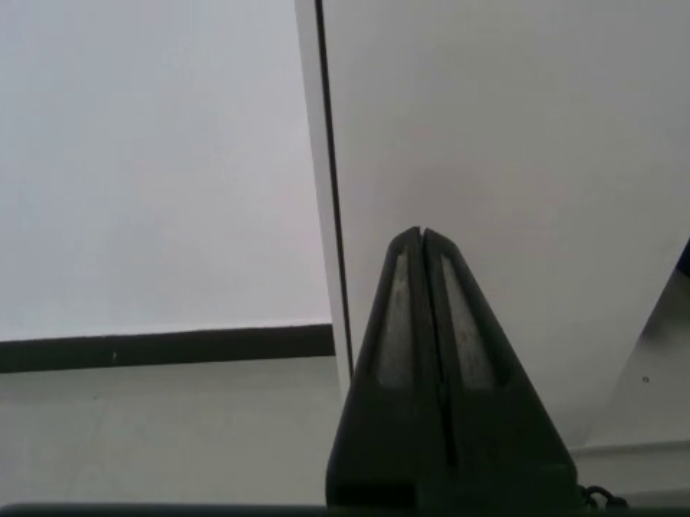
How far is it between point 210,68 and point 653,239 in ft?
1.32

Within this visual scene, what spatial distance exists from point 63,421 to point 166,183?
14.88 inches

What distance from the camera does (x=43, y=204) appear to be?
0.56 metres

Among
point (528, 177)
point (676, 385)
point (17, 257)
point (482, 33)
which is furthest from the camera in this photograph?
point (17, 257)

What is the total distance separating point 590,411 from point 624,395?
11.6 centimetres

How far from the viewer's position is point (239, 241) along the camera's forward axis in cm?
58.7

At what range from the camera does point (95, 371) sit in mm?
724

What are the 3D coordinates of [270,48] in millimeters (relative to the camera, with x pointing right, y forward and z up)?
(-68, 447, 196)

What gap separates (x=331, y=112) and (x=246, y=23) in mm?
280

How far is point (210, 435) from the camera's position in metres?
0.63

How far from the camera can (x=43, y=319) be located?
673mm

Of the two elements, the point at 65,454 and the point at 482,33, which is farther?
the point at 65,454

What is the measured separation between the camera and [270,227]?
22.56 inches

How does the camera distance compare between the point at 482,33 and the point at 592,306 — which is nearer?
the point at 482,33

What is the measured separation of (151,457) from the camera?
619 mm

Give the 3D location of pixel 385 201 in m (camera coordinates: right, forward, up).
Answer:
(0.021, 0.243, 0.029)

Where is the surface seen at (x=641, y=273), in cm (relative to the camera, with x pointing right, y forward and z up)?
(19.1, 28.9, -1.0)

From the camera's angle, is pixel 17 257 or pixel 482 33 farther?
pixel 17 257

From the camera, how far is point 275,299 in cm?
64.6

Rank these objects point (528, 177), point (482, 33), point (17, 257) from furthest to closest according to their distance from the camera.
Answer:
point (17, 257) → point (528, 177) → point (482, 33)

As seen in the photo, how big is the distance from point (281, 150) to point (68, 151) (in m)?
0.22

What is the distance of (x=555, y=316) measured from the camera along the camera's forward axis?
30.9 cm

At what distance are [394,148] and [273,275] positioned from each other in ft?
1.36
